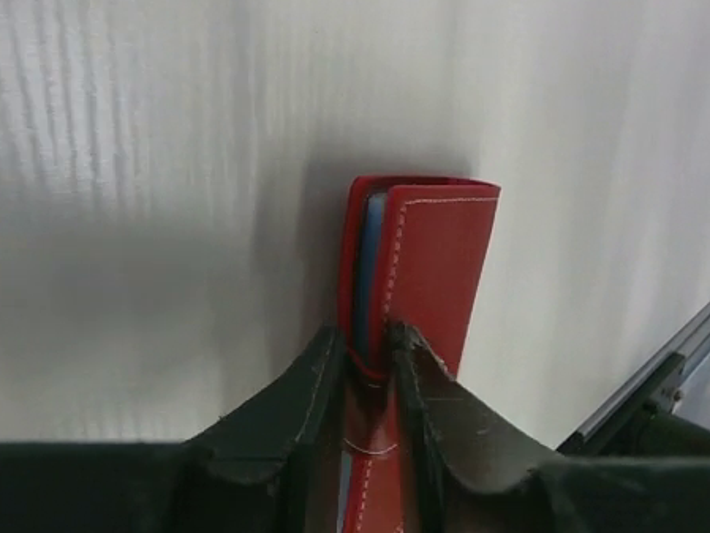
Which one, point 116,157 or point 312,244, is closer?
point 116,157

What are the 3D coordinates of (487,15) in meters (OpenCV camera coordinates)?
(0.041, -0.077, 0.188)

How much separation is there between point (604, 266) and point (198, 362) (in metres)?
0.251

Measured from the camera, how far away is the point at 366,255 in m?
0.152

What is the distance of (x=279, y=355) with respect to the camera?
0.167 meters

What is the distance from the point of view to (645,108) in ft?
0.993

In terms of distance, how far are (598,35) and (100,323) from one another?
8.56 inches

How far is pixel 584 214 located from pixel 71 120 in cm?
23.8

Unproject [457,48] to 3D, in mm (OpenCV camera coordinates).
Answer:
(31, -65, 182)

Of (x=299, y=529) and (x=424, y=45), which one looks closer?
(x=299, y=529)

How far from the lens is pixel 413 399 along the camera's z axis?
9.8 centimetres

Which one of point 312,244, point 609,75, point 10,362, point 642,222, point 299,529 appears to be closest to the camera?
point 299,529

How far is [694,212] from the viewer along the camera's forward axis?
1.408ft

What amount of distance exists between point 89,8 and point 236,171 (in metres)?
0.045

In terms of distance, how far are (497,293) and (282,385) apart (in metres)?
0.159

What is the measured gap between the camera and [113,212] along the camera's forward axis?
4.76 inches

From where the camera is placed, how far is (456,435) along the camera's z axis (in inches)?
3.22

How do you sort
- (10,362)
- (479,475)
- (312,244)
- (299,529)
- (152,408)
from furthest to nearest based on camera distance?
(312,244), (152,408), (10,362), (299,529), (479,475)

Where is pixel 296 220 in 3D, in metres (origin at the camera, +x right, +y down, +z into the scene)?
(-0.015, -0.012, 0.157)

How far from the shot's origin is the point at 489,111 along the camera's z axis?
0.670 feet

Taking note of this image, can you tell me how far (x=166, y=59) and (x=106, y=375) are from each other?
6.6cm

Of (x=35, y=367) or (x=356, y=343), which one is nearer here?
(x=35, y=367)

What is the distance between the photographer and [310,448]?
77mm
